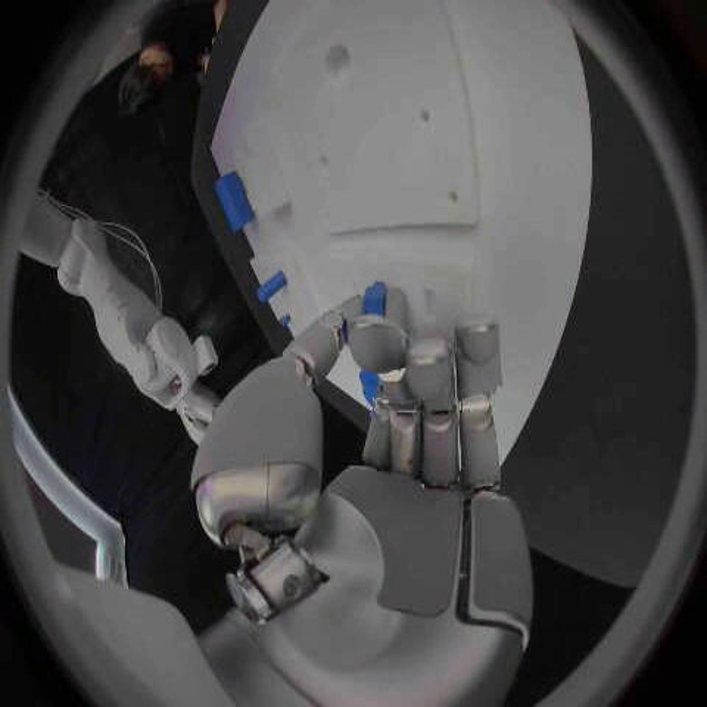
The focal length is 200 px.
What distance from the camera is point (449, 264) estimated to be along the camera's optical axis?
0.306 feet

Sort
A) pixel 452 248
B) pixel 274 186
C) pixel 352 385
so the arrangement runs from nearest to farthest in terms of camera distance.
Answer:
pixel 452 248, pixel 274 186, pixel 352 385

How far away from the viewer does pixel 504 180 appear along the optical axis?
0.06 m

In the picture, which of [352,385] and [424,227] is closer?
[424,227]

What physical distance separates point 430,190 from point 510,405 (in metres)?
0.12

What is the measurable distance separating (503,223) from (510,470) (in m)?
0.19

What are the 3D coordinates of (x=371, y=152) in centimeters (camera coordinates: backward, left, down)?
(-8.4, -0.8, -8.3)

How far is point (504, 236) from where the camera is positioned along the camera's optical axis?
0.234 feet

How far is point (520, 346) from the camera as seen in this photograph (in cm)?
9.1

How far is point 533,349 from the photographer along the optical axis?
0.09m

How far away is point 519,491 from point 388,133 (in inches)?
10.89

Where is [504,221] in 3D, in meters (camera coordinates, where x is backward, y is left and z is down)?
(-0.068, -0.066, -0.047)

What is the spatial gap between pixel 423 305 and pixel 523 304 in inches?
2.32

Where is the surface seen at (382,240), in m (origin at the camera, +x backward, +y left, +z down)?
(-0.122, -0.017, -0.058)

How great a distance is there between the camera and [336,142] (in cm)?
9.3

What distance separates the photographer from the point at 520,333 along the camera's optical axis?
0.09 m

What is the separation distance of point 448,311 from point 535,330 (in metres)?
0.05

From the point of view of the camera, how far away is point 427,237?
10.0 centimetres

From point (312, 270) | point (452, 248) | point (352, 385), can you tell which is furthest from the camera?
point (352, 385)

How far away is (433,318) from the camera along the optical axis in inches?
4.74

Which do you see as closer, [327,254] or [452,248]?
[452,248]

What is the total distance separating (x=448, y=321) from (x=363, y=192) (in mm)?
79

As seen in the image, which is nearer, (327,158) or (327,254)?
(327,158)
